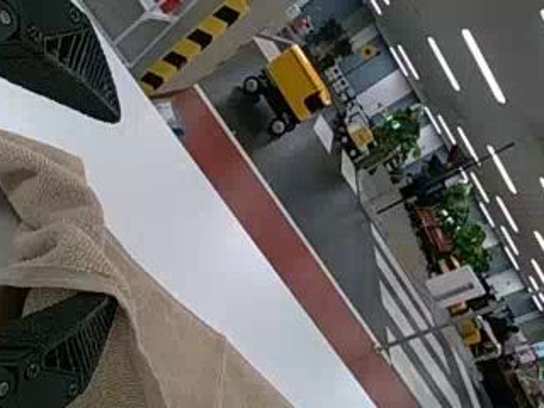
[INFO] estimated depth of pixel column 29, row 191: 0.28 meters
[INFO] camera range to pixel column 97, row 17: 2.01 meters
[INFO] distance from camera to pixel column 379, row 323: 3.95 meters
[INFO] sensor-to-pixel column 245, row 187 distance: 2.77 meters
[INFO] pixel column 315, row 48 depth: 9.84 meters
